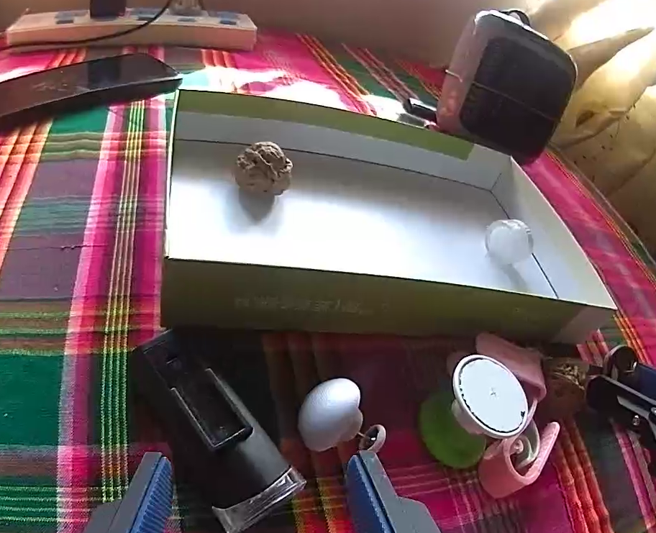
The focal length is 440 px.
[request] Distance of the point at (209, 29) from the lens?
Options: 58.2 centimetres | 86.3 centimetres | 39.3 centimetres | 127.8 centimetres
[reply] 39.3 centimetres
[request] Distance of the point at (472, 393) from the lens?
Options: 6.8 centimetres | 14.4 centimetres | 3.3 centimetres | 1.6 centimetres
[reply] 14.4 centimetres
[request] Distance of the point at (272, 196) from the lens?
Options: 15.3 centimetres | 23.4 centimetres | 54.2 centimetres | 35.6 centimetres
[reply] 23.4 centimetres
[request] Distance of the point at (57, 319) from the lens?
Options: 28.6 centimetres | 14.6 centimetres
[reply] 14.6 centimetres
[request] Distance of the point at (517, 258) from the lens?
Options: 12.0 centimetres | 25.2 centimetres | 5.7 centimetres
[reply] 25.2 centimetres
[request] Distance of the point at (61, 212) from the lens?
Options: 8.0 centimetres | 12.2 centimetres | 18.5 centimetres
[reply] 18.5 centimetres
